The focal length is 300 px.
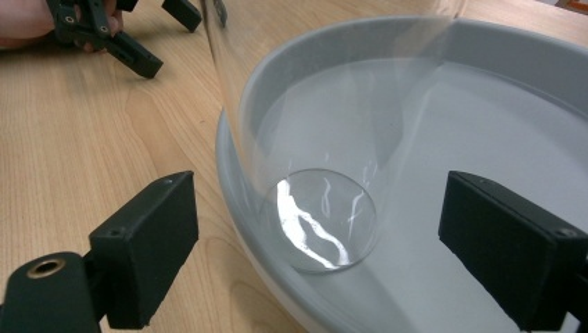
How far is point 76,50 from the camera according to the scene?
1.016 ft

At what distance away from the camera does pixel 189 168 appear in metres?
0.198

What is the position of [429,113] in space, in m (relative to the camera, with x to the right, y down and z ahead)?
(0.094, -0.037, 0.209)

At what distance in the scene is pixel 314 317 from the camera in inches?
3.72

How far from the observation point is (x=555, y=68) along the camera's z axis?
0.682ft

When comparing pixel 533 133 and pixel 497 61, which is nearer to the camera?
pixel 533 133

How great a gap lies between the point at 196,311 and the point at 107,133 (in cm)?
15.5

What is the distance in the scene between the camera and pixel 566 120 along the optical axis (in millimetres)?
203

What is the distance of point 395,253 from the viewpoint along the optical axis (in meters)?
0.145

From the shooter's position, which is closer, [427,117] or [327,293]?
[327,293]

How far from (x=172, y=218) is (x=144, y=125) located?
0.571 feet

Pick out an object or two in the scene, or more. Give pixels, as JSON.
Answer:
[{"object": "jar", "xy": [326, 139]}]

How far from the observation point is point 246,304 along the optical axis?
0.140 meters

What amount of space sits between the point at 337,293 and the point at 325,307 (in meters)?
0.042

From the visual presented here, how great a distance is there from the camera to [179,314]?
138 mm

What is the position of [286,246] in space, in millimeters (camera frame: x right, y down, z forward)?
(-4, 39, 148)

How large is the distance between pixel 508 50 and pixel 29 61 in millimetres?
427

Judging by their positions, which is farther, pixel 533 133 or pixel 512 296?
pixel 533 133
